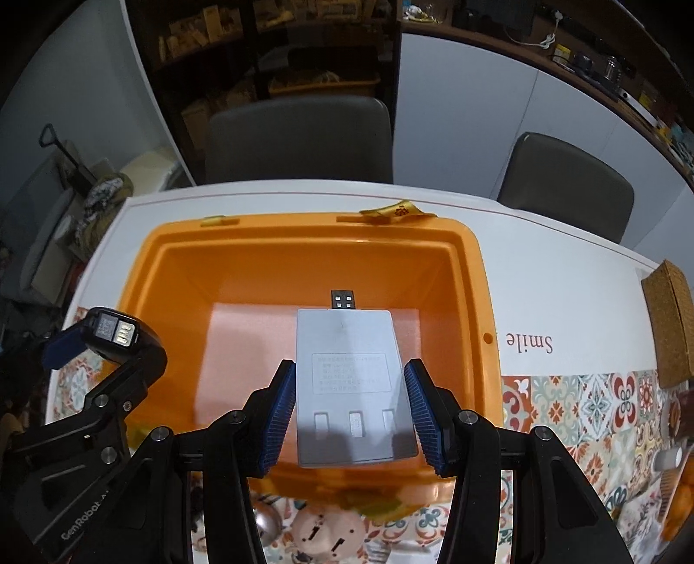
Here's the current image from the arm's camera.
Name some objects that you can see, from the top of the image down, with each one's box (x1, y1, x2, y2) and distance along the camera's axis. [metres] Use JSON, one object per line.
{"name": "white cabinet", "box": [393, 33, 538, 197], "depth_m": 0.573}
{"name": "dark gray chair", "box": [206, 95, 393, 183], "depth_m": 0.420}
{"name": "orange plastic bin", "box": [119, 213, 502, 515], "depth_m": 0.294}
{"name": "round metal object", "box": [458, 410, 478, 425], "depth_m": 0.074}
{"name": "round metal object", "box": [151, 426, 169, 442], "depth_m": 0.059}
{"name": "round metal object", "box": [534, 426, 553, 441], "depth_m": 0.061}

